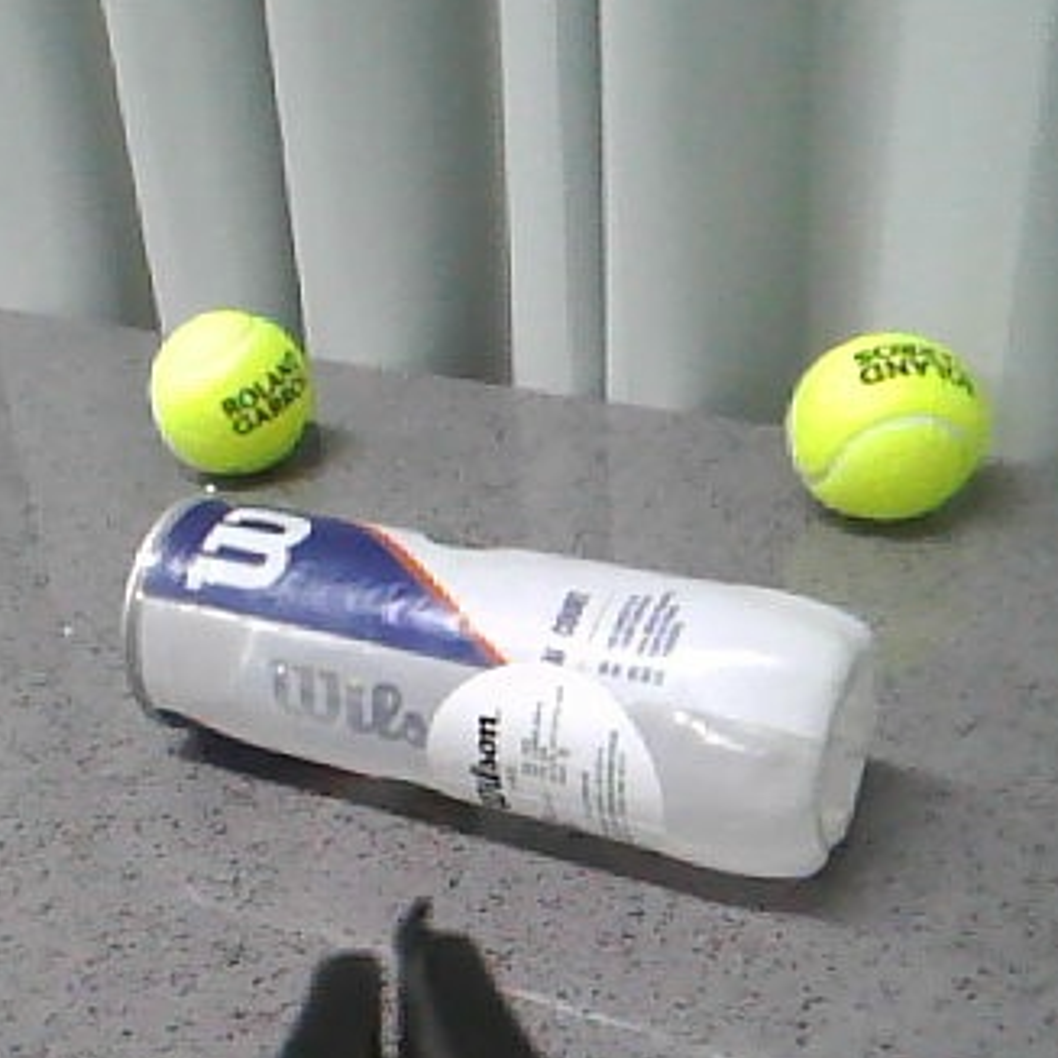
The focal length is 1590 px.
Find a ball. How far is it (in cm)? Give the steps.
Position in the image: (888, 422)
Endpoints: (888, 334), (888, 519)
Apparent span = 519 - 334 = 185 px
Actual span ≈ 6.5 cm
Distance from the camera = focal length · actual span / apparent span = 1590 · 6.5 / 185 = 55.9 cm
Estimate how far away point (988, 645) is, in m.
0.51
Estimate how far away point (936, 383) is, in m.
0.55
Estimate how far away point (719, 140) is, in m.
0.62
